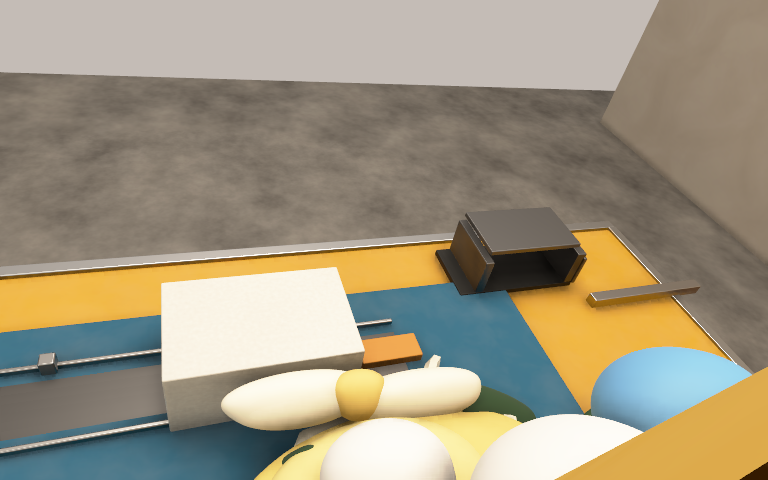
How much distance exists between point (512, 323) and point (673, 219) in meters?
2.157

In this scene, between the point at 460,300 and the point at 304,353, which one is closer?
the point at 304,353

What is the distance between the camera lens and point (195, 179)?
2.117 meters

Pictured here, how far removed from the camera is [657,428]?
55 mm

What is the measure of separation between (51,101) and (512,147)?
2.227m

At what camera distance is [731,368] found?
0.394 metres

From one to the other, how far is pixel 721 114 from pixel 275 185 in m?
2.120

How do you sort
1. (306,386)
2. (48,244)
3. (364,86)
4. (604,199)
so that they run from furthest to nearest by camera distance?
(364,86), (604,199), (48,244), (306,386)

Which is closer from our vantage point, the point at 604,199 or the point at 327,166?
the point at 327,166

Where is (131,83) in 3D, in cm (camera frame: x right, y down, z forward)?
(-125.5, -77.8, 261.4)

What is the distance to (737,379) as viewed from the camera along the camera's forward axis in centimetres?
38.4

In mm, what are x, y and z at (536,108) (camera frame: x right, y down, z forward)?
(941, -811, 3245)

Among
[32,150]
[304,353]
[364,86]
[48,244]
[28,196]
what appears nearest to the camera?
[304,353]

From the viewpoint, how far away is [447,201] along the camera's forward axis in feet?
7.575

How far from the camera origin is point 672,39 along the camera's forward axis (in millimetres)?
2729

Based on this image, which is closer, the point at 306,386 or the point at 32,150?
the point at 306,386

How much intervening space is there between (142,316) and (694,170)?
9.126 feet

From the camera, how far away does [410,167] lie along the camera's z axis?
246.9cm

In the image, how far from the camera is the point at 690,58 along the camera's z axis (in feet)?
8.664

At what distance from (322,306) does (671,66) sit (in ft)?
9.319

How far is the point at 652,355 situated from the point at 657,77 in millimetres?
2896

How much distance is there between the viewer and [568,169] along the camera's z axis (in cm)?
272.2

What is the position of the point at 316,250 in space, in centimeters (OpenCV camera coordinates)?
(-10.3, 1.6, 80.5)
